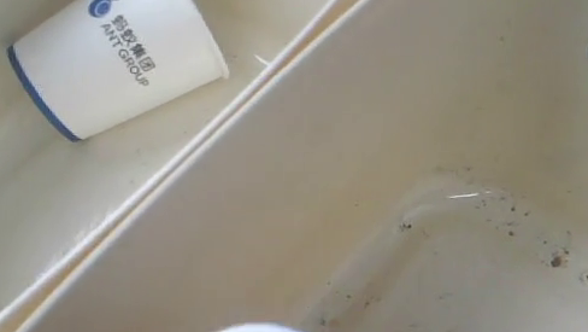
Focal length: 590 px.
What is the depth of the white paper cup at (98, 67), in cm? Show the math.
Real size ≈ 8.8 cm
Edge pixels: (36, 105), (197, 7)
Size in pixels = √((197 − 36)² + (105 − 7)²) = 188 px
Depth = focal length × real size / size in pixels = 590 × 8.8 / 188 = 27.6 cm
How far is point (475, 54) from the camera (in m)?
0.22
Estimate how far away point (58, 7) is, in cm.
29.7
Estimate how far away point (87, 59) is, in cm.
27.4
